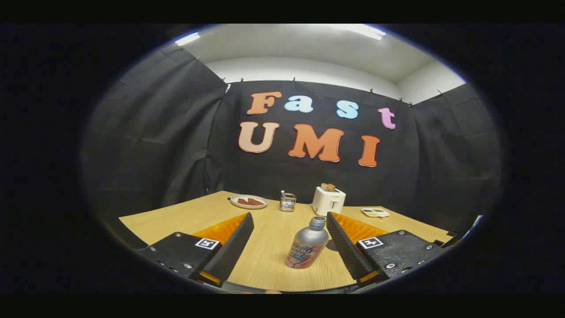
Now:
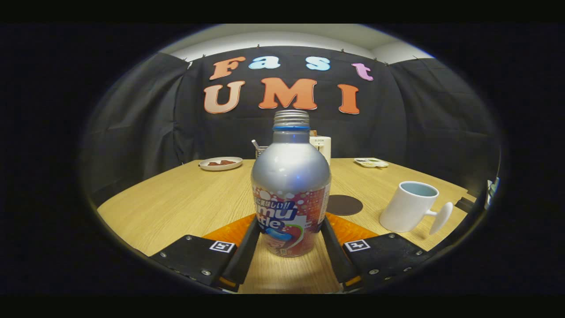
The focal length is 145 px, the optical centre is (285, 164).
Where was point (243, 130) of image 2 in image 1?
[271, 173]
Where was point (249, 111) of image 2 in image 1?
[279, 156]
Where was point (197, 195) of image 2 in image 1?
hidden
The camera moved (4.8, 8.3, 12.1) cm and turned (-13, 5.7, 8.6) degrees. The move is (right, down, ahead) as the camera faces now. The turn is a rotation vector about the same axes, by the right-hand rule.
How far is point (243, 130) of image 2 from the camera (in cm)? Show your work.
Same point in image 1: (271, 173)
Lens distortion: too large to triangulate
Depth ≈ 73.0 cm
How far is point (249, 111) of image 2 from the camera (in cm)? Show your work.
Same point in image 1: (279, 156)
Lens distortion: too large to triangulate
Depth ≈ 69.9 cm
